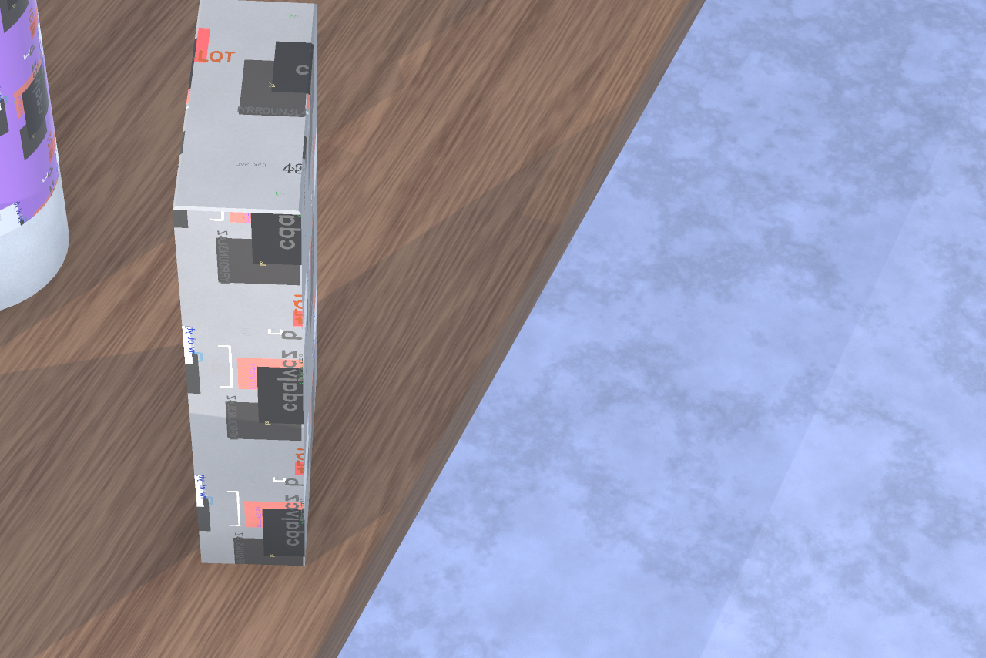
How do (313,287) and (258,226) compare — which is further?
(313,287)

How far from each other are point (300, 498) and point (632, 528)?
120.8 centimetres

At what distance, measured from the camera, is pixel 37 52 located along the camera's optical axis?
0.710 metres

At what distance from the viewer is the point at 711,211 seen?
2130mm

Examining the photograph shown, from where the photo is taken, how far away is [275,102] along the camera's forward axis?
23.38 inches

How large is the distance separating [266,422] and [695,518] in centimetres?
126.6

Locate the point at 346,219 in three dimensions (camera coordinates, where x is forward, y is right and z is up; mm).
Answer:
(814, -60, 45)

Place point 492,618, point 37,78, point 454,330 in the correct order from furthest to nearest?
point 492,618 > point 454,330 > point 37,78

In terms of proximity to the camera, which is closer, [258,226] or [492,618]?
[258,226]

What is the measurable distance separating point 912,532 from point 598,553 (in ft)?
0.988

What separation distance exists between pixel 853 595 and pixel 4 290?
1.209 metres

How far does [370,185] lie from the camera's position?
828mm

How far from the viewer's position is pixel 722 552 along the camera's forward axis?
184.8 cm

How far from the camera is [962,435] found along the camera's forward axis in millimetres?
1955

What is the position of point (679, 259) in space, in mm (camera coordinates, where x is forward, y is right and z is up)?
(2082, 194, 73)

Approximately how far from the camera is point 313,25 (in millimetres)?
617

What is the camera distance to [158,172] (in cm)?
82.4

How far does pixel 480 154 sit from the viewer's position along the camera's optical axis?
33.21 inches

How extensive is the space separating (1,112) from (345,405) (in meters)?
0.165

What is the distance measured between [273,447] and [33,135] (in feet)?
0.536

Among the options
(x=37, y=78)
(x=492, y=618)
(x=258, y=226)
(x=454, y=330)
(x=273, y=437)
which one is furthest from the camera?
(x=492, y=618)

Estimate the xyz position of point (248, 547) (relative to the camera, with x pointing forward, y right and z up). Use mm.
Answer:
(695, -85, -76)
